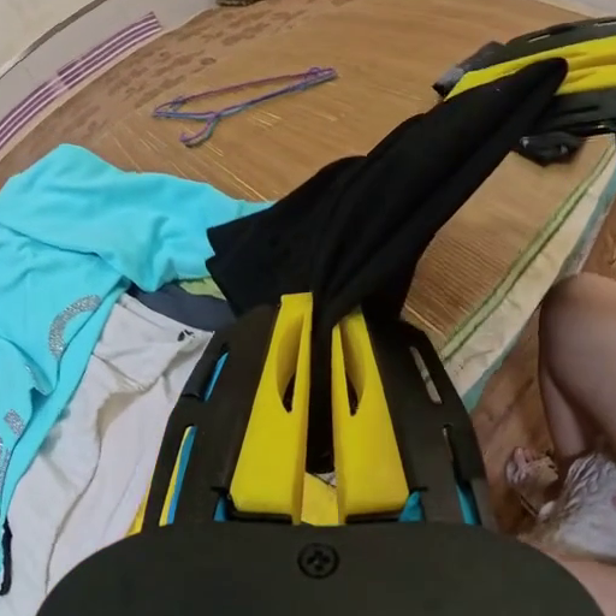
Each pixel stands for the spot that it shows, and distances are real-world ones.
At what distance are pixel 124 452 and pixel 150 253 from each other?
0.26 meters

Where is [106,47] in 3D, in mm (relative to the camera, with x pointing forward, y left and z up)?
(1296, 1104, 1366)

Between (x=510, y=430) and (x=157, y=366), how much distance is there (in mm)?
852

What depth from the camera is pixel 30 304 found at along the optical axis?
0.36 meters

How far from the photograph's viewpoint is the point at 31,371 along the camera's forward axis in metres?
0.33

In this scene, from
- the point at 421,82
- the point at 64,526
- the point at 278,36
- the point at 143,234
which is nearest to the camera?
the point at 64,526

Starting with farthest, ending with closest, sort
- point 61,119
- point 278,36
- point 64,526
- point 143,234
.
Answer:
point 61,119 → point 278,36 → point 143,234 → point 64,526

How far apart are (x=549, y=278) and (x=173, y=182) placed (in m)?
0.53

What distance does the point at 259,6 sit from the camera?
4.049ft

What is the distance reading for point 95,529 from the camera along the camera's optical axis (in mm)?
262

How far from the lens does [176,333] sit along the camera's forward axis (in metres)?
0.37

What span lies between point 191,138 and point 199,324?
45.9cm

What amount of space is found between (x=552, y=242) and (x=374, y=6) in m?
1.15

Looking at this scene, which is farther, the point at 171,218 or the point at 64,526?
the point at 171,218

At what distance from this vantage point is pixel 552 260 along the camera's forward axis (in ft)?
1.08

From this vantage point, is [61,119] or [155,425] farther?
[61,119]

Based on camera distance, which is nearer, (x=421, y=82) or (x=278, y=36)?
(x=421, y=82)

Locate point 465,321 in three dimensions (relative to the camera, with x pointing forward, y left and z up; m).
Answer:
(0.325, -0.162, -0.015)

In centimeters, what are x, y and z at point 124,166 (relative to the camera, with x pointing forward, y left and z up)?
(68.4, 43.1, 32.4)

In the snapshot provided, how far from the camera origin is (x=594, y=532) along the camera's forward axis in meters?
0.25

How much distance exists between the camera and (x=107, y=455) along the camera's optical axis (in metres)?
0.30

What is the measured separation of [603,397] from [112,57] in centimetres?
227.5

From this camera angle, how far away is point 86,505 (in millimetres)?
273
